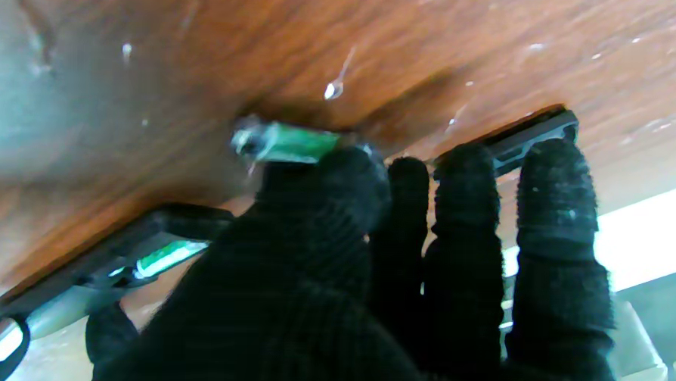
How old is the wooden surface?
I can't tell its age from the photo.
the depth at pixel (380,146)? A rough figure will do. Say it as you would aloud.
one hundred forty-four millimetres
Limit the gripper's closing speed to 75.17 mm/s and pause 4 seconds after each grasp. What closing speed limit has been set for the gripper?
The closing speed limit is 75.17 mm/s.
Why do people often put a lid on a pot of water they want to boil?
A lid keeps the heat in, so the water boils sooner.
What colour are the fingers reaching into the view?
The fingers are black.
I need to know: is the green battery @ (286,141) over 210 millimetres from the camera?
no
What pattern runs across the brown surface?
Streaky wood grain
